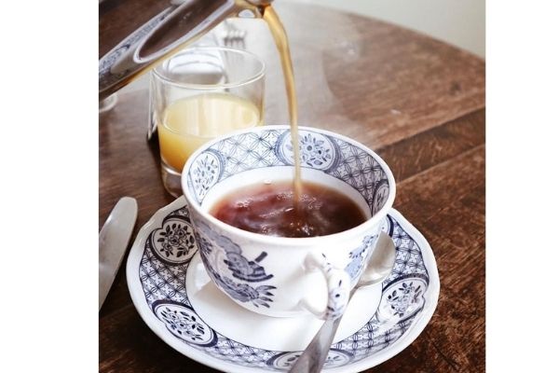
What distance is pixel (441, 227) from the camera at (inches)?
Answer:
Approximately 21.8 in
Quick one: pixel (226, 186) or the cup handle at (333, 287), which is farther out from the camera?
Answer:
Pixel (226, 186)
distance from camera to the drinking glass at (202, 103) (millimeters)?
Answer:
Approximately 603 mm
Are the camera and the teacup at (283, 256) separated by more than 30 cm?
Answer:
Yes
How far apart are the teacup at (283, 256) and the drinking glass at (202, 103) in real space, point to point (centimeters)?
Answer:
Approximately 18.7 cm
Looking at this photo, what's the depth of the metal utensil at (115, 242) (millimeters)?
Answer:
Approximately 518 mm
